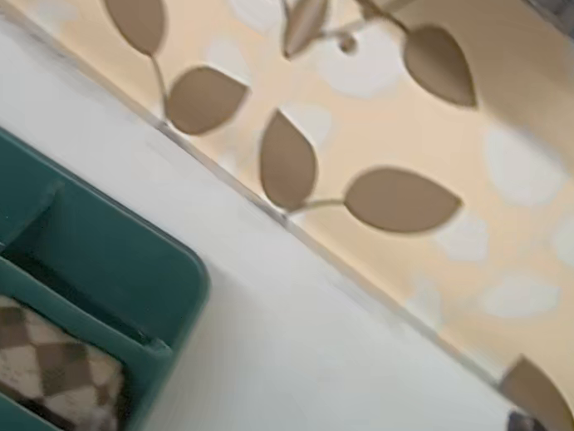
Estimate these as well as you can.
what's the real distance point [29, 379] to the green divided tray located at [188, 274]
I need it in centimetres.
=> 10.6 cm
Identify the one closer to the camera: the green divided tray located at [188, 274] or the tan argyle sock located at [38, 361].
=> The tan argyle sock
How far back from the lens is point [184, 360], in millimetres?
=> 431 mm
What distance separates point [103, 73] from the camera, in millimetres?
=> 604 mm
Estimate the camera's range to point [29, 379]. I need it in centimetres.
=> 31.5 cm
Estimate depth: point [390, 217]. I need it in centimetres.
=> 56.2 cm
